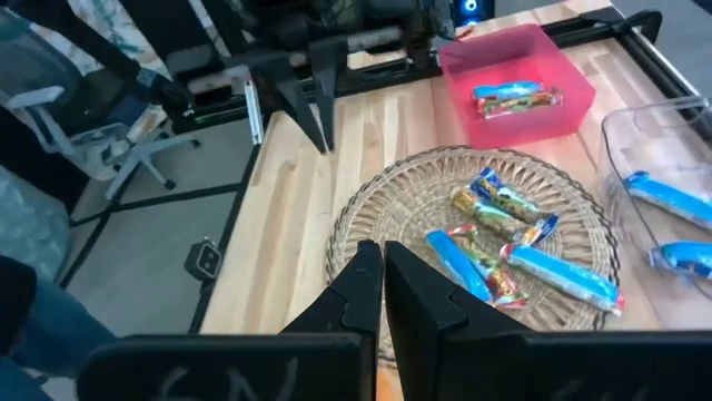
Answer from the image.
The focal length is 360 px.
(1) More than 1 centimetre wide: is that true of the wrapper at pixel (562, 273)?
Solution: yes
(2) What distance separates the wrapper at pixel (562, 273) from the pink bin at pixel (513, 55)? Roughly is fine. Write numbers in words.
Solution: forty-nine centimetres
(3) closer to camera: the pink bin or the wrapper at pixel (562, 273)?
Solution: the wrapper
